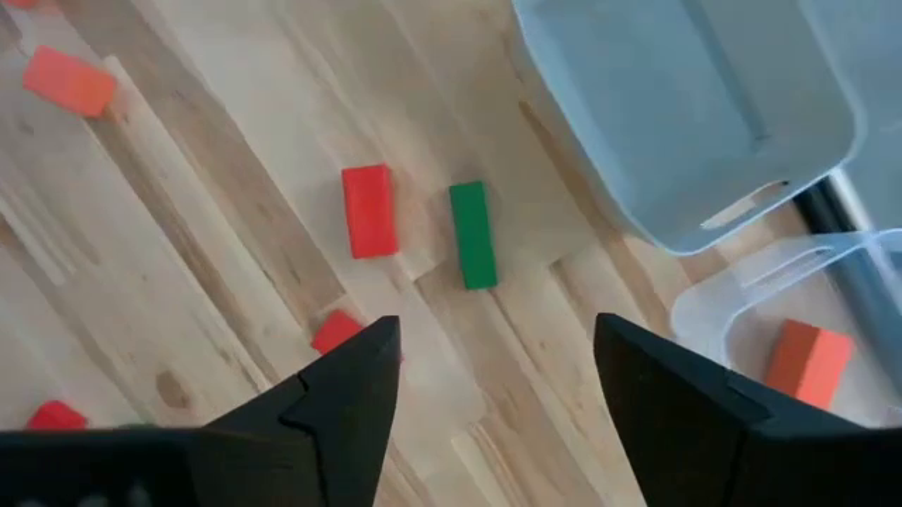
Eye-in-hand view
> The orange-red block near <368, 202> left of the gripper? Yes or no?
Yes
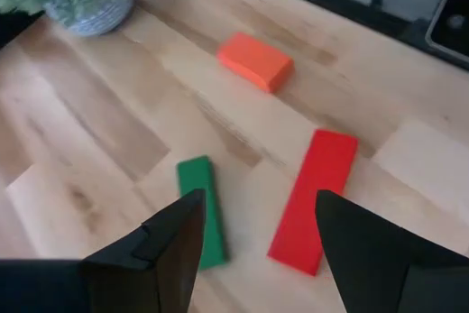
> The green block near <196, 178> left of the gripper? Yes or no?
Yes
